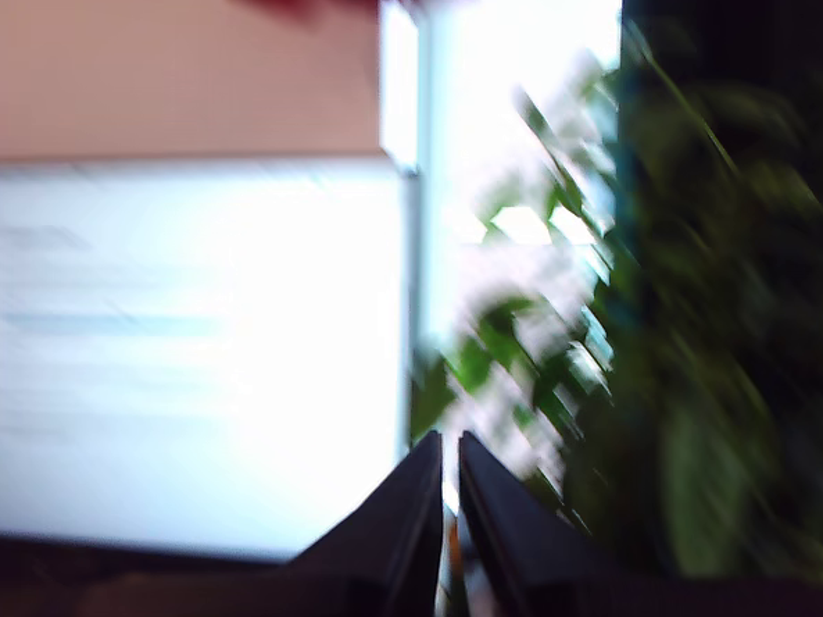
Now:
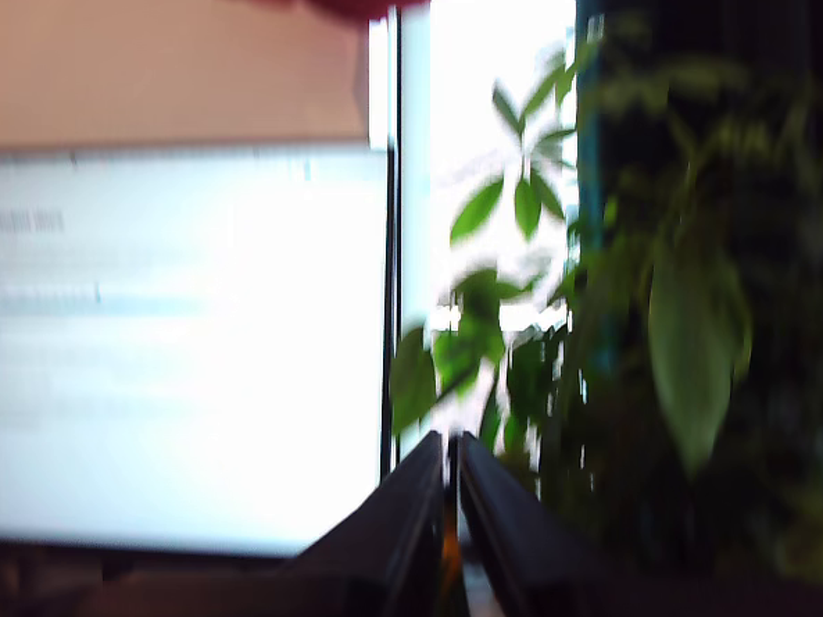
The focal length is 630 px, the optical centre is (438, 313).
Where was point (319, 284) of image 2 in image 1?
[336, 308]
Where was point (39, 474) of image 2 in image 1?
[67, 486]
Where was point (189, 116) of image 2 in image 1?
[194, 125]
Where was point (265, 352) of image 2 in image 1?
[283, 376]
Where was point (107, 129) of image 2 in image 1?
[109, 138]
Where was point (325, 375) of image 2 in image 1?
[343, 401]
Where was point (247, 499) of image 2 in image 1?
[270, 517]
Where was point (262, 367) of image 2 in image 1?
[281, 391]
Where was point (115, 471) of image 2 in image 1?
[141, 486]
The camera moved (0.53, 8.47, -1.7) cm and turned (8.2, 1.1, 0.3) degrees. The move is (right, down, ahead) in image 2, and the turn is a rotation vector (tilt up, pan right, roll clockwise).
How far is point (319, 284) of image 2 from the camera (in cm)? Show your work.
Match in image 1: (336, 308)
Lens distortion: small
With the camera's turn undone = (336, 308) rotated by (-8.2, -1.1, -0.3) degrees = (323, 399)
Disparity in y = 399 - 284 = 115 px
Pixels from centre = 399 - 313 = 86 px
Depth = (focal length * move down - pixels from centre * move ahead) / disparity = (630 * 8.47 - 86 * (-1.7)) / 115 = (5336.1 - (-146.2)) / 115 = 5482.3 / 115 = 47.7 cm
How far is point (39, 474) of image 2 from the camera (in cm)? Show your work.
Match in image 1: (67, 486)
Lens distortion: small
With the camera's turn undone = (67, 486) rotated by (-8.2, -1.1, -0.3) degrees = (32, 593)
Disparity in y = 593 - 474 = 119 px
Pixels from centre = 593 - 313 = 280 px
Depth = (focal length * move down - pixels from centre * move ahead) / disparity = (630 * 8.47 - 280 * (-1.7)) / 119 = (5336.1 - (-476)) / 119 = 5812.1 / 119 = 48.8 cm
